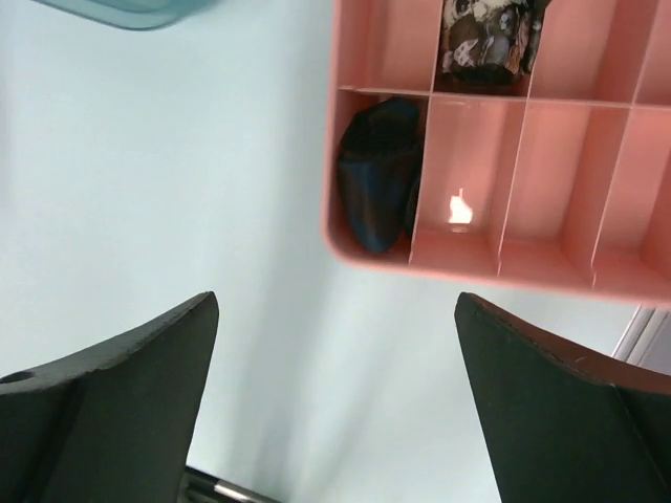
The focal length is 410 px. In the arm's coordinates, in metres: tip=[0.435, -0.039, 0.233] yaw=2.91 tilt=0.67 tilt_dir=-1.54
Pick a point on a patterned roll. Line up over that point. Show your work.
Patterned roll: at (484, 42)
Going straight down, the gripper lands at: (378, 233)
Offset right in the picture: about 0.058 m
Offset up in the picture: about 0.111 m
Picture right, in the arm's axes = (cos(yaw), sin(yaw)) = (cos(2.91), sin(2.91)) = (-0.973, 0.230)
Picture up, in the arm's axes = (-sin(yaw), cos(yaw)) = (-0.230, -0.973)
Move = offset right * picture right + offset up * picture up = 0.058 * (-0.973, 0.230) + 0.111 * (-0.230, -0.973) = (-0.082, -0.095) m
New position = tip + move = (0.435, -0.039) + (-0.082, -0.095) = (0.353, -0.134) m
Distance to move = sqrt((-0.082)^2 + (-0.095)^2) = 0.125 m
Already lined up (within 0.02 m)? 0.125 >= 0.02, so no
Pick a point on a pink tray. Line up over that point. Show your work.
Pink tray: at (545, 267)
Going straight down, the gripper lands at: (378, 233)
Offset right in the picture: about 0.114 m
Offset up in the picture: about -0.027 m
Picture right, in the arm's axes = (cos(yaw), sin(yaw)) = (cos(2.91), sin(2.91)) = (-0.973, 0.230)
Picture up, in the arm's axes = (-sin(yaw), cos(yaw)) = (-0.230, -0.973)
Move = offset right * picture right + offset up * picture up = 0.114 * (-0.973, 0.230) + (-0.027) * (-0.230, -0.973) = (-0.105, 0.052) m
New position = tip + move = (0.435, -0.039) + (-0.105, 0.052) = (0.330, 0.013) m
Distance to move = sqrt((-0.105)^2 + 0.052^2) = 0.117 m
Already lined up (within 0.02 m)? 0.117 >= 0.02, so no
